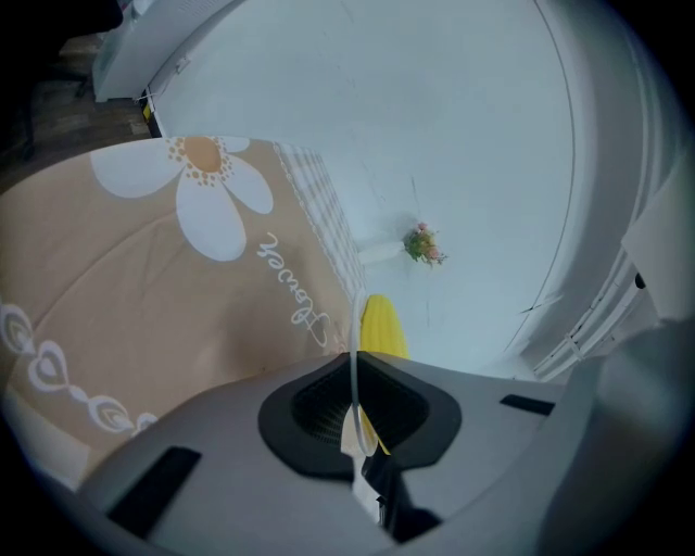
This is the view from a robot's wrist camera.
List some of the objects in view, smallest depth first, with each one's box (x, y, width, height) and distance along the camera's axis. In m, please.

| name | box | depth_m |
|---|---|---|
| pink flower bouquet | [404, 223, 43, 43] | 0.629 |
| white vase | [358, 241, 47, 24] | 0.705 |

